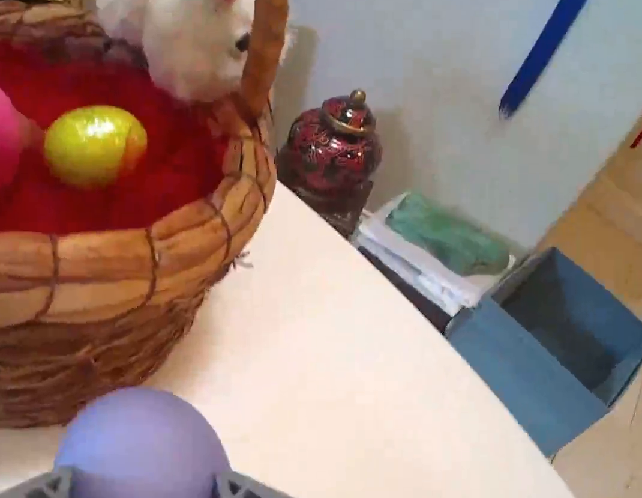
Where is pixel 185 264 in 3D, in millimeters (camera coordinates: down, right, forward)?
(4, -47, 208)

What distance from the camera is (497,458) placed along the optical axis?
362 millimetres

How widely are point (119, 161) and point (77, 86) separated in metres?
0.109

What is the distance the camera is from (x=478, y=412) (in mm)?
384

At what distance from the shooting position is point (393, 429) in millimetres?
347

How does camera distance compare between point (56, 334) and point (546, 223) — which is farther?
point (546, 223)

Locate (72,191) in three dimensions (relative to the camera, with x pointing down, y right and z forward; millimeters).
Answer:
(-27, -101, 232)

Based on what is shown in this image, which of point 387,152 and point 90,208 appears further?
point 387,152

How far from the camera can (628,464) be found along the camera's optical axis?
165.5cm

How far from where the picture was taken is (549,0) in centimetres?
128.0

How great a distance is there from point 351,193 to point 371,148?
112 millimetres

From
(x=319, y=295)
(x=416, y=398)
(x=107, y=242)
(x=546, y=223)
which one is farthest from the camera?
(x=546, y=223)

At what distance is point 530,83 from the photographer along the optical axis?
1.360 metres

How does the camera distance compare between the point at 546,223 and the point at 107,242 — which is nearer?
the point at 107,242

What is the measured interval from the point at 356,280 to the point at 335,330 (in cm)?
5.6

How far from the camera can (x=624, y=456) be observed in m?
1.674

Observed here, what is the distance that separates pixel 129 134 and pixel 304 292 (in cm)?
19.6

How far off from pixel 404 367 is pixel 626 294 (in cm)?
215.8

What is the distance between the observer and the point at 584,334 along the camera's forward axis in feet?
5.061

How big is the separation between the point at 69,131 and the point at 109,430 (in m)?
0.156

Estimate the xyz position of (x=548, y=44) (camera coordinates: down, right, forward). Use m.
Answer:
(-0.418, 0.470, 1.309)

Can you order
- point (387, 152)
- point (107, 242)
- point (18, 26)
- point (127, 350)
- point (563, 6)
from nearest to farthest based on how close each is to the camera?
point (107, 242)
point (127, 350)
point (18, 26)
point (563, 6)
point (387, 152)

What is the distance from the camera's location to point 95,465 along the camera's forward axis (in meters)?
0.104
